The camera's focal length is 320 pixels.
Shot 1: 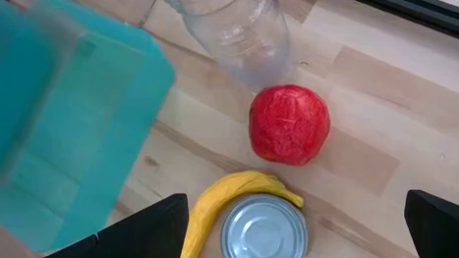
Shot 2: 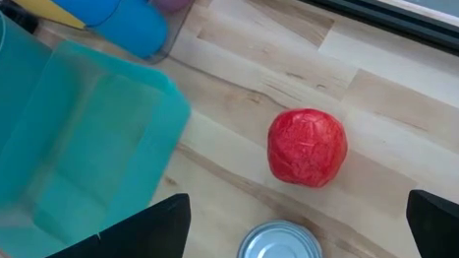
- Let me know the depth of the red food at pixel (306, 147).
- 28.0 cm from the camera.
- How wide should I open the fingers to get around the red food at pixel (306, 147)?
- That'd be about 7.5 cm.
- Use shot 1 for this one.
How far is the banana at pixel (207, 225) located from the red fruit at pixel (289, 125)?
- Roughly 14.1 cm in a straight line.
